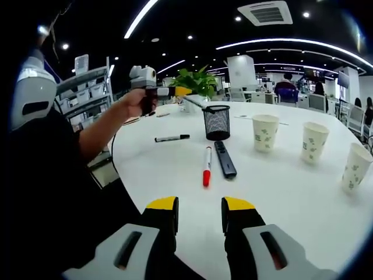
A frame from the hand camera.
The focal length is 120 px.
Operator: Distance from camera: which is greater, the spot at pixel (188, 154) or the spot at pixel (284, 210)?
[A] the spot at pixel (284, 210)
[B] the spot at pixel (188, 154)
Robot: B
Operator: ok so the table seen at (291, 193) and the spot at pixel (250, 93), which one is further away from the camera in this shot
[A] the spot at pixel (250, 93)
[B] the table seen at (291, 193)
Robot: A
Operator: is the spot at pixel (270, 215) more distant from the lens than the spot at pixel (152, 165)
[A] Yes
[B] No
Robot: B
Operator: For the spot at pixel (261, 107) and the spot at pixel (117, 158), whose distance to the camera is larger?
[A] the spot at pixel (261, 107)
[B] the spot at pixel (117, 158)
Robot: A
